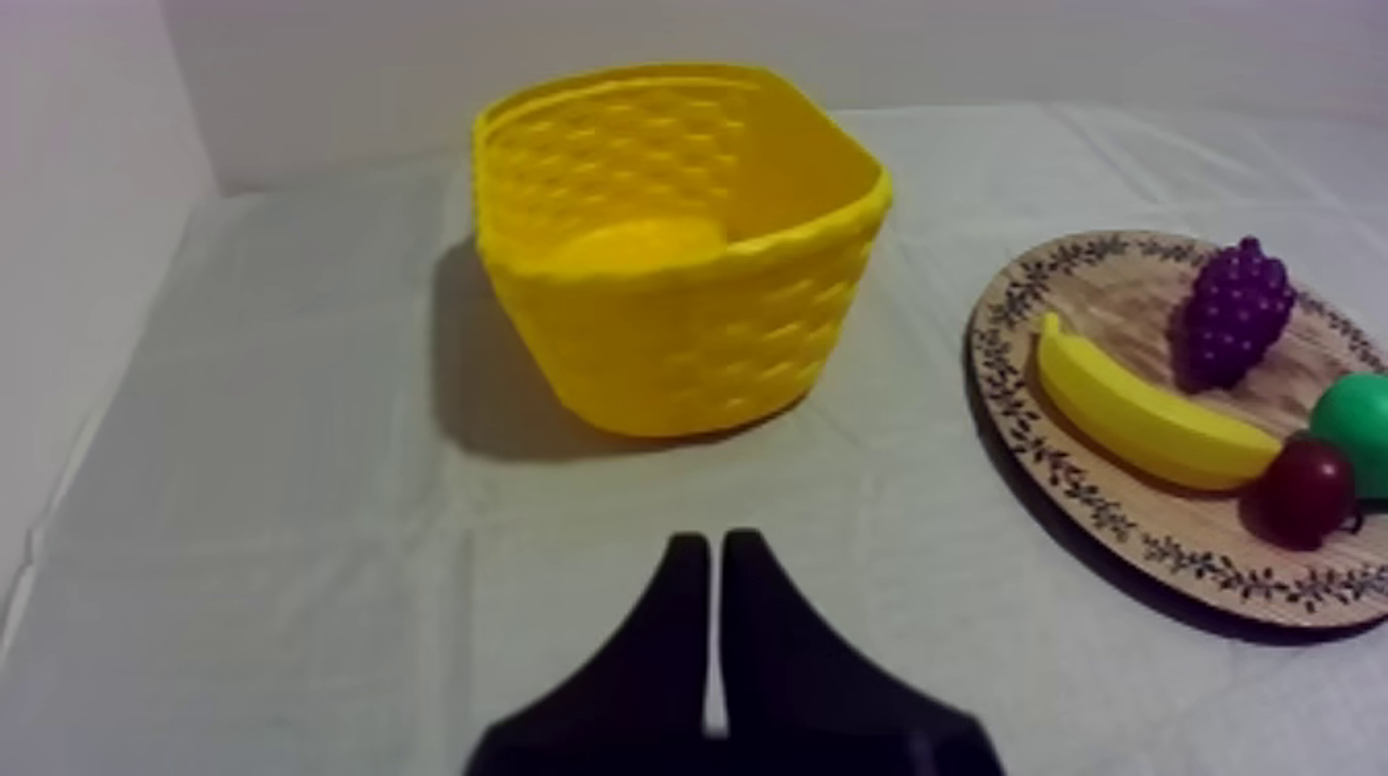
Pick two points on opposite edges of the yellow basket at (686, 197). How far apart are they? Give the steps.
Real size ≈ 16.7 cm
Edges: (486, 262), (873, 236)
Size in the image = √((873 − 486)² + (262 − 236)²) = 388 px
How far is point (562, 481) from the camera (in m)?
0.376
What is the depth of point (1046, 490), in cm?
34.4
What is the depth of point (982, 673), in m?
0.290
